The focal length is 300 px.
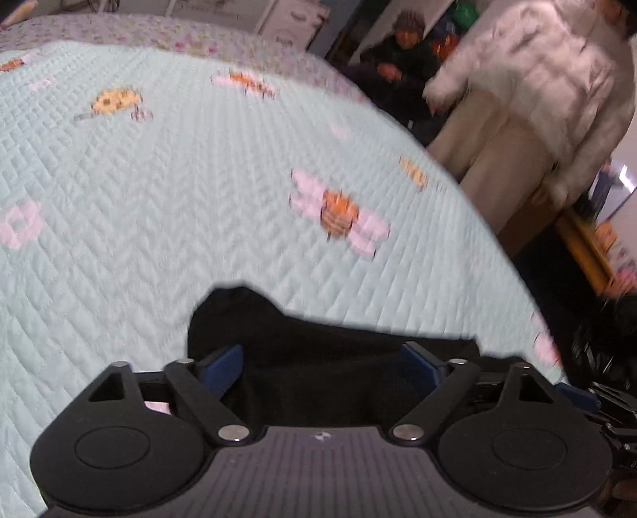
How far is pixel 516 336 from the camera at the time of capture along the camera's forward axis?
1.260 ft

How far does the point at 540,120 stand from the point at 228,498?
858 millimetres

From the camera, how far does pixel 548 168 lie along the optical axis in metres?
0.617

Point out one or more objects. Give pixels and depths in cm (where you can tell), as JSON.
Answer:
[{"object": "seated person", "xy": [402, 52], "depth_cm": 144.8}, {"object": "quilt", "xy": [159, 179], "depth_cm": 24.2}, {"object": "black garment", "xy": [319, 339]}, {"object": "white jacket", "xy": [538, 100], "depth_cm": 49.4}]

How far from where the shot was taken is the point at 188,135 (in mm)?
306

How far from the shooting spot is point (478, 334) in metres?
0.334

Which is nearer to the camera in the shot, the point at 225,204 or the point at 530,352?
the point at 225,204

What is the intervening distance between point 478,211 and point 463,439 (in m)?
0.863

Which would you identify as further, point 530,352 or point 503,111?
point 503,111

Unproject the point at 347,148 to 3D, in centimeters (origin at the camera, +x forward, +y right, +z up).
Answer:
(49.9, 4.4, 22.6)

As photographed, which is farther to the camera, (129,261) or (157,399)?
(129,261)

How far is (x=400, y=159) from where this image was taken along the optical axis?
0.609 m

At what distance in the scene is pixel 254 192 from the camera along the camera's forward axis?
296 mm

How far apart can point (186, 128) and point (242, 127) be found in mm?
90

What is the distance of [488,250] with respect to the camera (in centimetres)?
53.2

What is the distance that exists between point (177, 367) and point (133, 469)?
0.176 ft

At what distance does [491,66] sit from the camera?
559 mm

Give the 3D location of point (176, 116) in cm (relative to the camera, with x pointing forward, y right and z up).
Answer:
(32.3, -19.5, 21.1)
